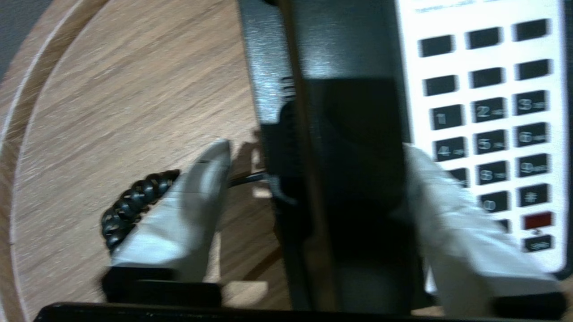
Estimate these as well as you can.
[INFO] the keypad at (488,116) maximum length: 1.5 cm
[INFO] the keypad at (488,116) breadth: 1.0 cm
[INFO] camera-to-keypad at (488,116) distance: 14.0 cm
